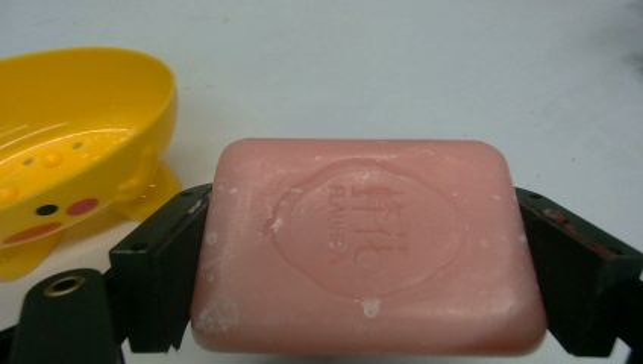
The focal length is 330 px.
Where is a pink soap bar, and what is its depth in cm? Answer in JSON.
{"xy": [367, 260], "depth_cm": 7.0}
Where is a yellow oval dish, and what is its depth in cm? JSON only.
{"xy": [88, 97], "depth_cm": 14.6}
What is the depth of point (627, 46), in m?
0.234
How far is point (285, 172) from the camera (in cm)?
7.9
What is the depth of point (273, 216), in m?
0.075
